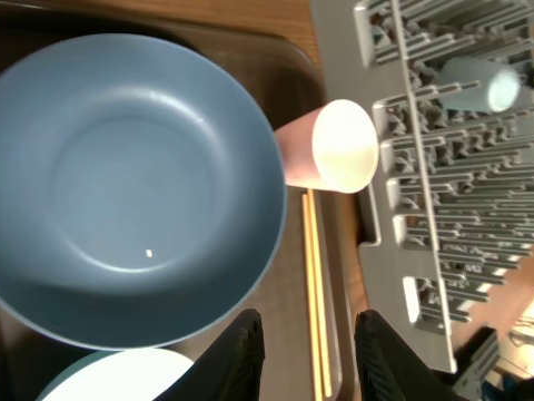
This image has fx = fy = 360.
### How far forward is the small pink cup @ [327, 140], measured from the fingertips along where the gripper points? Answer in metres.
0.238 m

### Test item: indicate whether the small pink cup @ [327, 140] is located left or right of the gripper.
Right

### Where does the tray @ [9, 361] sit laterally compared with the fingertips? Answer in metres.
Left by 0.187 m

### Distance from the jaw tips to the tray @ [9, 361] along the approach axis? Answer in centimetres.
8.4 cm

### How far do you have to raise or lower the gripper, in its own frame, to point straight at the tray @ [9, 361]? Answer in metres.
Down by 0.115 m

